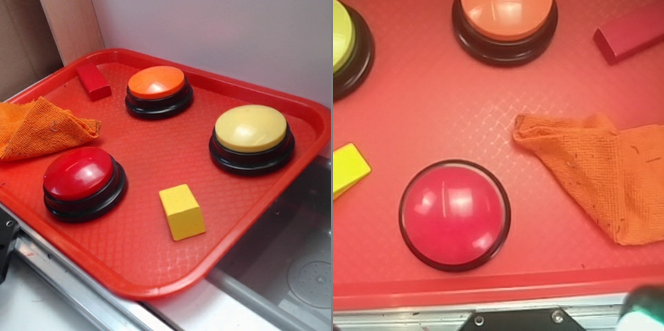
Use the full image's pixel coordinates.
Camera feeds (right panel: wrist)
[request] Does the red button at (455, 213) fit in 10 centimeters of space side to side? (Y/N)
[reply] Y
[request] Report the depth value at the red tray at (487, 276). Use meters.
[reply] 0.294 meters
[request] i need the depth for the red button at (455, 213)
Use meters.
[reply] 0.263 meters
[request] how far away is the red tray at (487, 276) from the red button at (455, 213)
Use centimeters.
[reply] 6.5 centimeters
